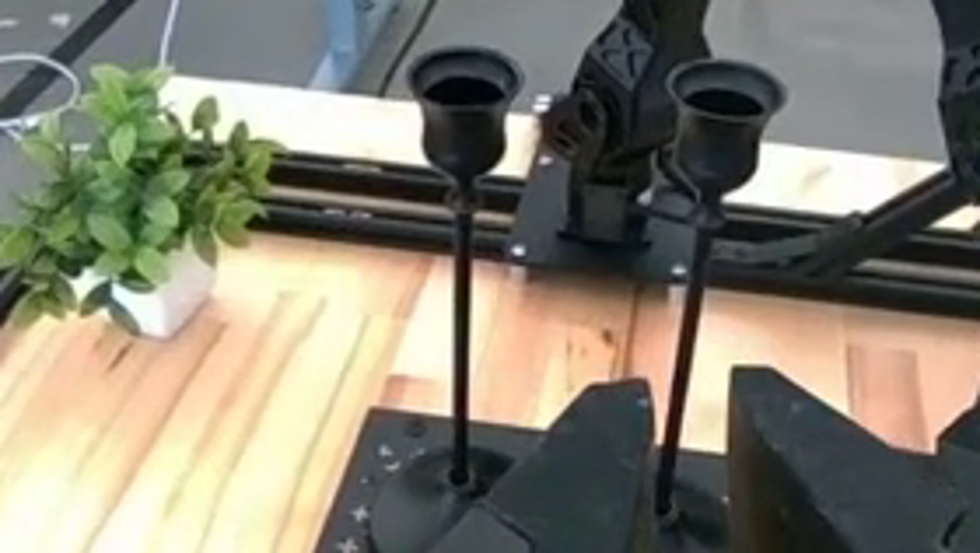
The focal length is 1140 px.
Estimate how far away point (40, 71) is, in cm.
264.4
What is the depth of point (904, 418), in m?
0.695
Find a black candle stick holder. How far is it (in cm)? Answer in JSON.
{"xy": [467, 78], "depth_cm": 32.3}
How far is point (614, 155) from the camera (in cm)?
72.0
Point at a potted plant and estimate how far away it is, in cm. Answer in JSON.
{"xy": [148, 197], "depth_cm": 62.5}
